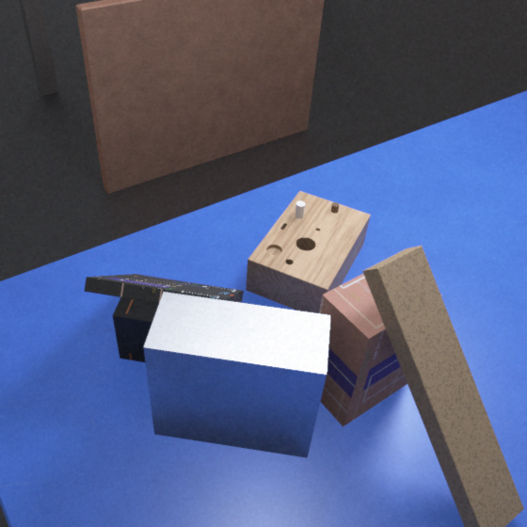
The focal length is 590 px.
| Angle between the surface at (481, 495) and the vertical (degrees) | 46 |
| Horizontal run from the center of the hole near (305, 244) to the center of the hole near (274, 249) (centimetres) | 4 |
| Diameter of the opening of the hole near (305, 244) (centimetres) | 2 |
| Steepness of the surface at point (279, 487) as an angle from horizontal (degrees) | 0 |
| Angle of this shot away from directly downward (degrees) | 47 |
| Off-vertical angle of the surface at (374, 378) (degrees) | 0 |
